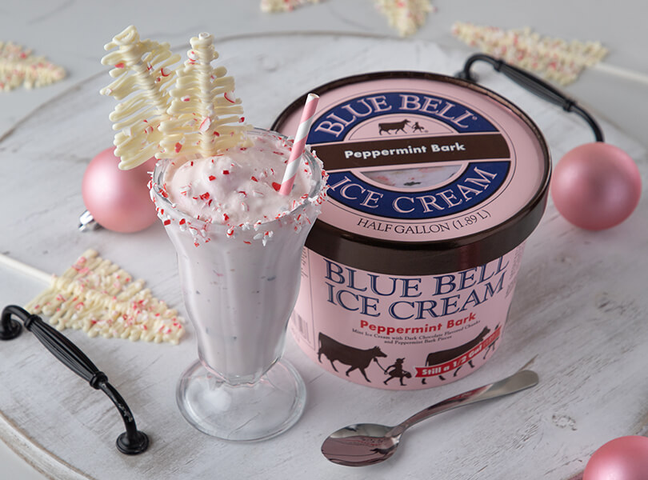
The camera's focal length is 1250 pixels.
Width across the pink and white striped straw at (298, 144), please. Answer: 0.3 in
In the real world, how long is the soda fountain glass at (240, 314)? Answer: 7.2 in
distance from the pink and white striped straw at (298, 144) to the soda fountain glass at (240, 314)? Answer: 4.4 in
